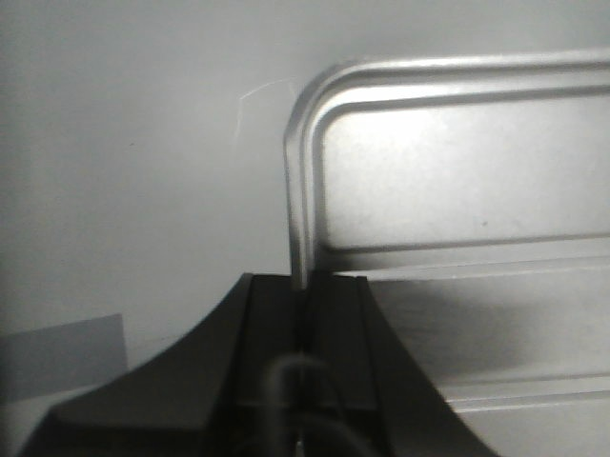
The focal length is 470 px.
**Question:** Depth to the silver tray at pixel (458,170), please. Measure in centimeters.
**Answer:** 15.0 cm

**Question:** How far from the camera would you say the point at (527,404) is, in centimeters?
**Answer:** 14.8 cm

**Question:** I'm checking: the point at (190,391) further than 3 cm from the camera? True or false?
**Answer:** true

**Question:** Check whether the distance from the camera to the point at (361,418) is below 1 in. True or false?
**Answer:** false

